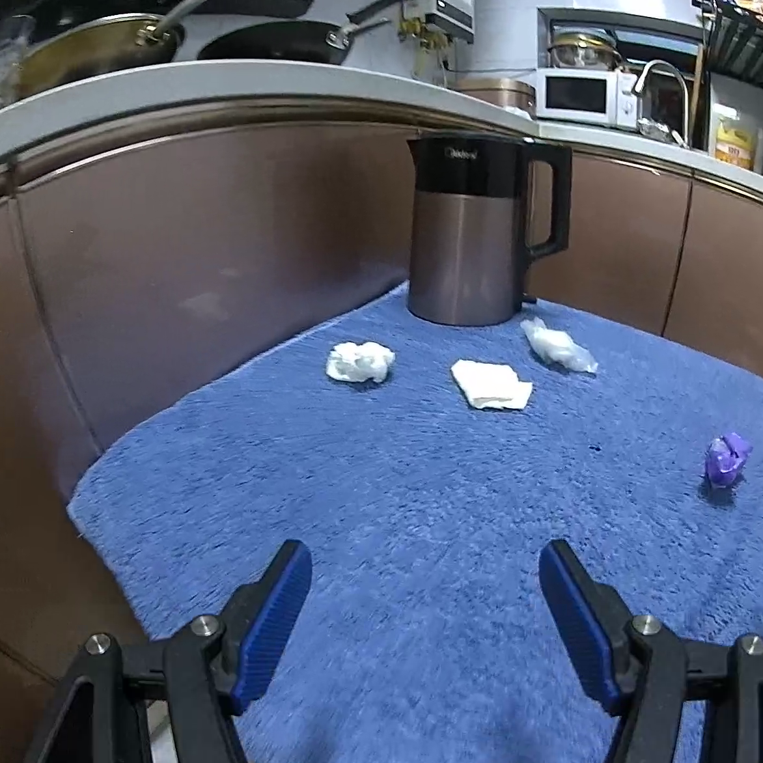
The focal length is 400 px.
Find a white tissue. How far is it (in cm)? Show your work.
Location: (353, 362)
Opposite edges: (327, 361), (393, 363)
Apparent span = sqrt((393 - 327)^2 + (363 - 361)^2) = 66 px
True span ≈ 6.4 cm
Depth = focal length * true span / apparent span = 400 * 6.4 / 66 = 38.8 cm
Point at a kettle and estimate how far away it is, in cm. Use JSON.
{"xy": [469, 254], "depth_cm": 42.9}
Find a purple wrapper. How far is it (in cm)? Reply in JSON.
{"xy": [730, 450], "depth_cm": 25.1}
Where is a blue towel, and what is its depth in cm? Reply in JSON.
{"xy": [426, 709], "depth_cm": 15.5}
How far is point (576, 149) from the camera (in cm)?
83.0
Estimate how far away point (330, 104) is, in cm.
35.1
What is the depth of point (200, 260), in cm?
32.1
